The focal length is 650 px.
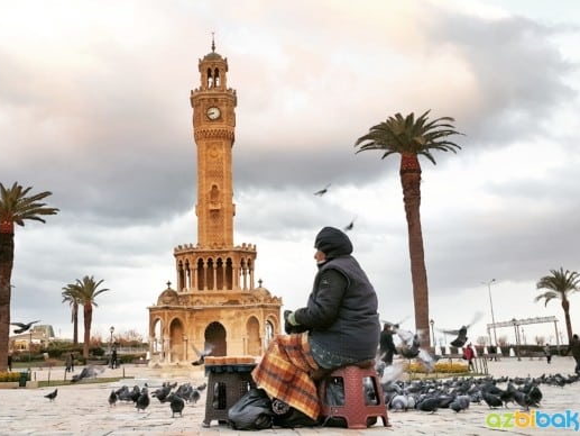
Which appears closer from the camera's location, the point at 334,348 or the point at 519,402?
the point at 334,348

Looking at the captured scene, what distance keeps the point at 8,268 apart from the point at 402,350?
834 inches

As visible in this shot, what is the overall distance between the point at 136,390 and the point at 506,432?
7.88m

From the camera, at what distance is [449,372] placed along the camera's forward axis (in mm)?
28523

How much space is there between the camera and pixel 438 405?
9289 millimetres

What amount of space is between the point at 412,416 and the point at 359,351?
282 centimetres

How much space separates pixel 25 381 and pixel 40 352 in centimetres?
5106

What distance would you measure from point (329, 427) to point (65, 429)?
134 inches

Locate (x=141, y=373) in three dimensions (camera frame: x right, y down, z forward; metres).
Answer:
(-9.14, 9.60, 39.62)

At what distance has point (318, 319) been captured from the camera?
6.27 m

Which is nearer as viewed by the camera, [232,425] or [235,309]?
[232,425]

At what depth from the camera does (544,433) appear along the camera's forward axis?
6111mm

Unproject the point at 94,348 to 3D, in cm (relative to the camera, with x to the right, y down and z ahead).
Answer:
(-2266, 1519, 7421)

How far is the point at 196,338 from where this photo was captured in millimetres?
50063

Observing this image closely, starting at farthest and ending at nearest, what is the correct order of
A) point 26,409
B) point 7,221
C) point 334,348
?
1. point 7,221
2. point 26,409
3. point 334,348

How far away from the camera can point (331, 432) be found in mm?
6041

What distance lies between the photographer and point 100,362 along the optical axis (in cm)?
5847

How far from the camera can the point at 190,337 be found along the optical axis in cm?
4975

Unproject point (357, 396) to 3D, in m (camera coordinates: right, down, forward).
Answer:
(0.65, 1.72, 6.33)

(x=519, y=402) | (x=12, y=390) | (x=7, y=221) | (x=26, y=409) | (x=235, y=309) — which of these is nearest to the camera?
(x=519, y=402)

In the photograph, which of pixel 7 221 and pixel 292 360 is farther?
pixel 7 221

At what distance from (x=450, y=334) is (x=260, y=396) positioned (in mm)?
9969

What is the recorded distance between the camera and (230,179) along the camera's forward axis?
180 ft
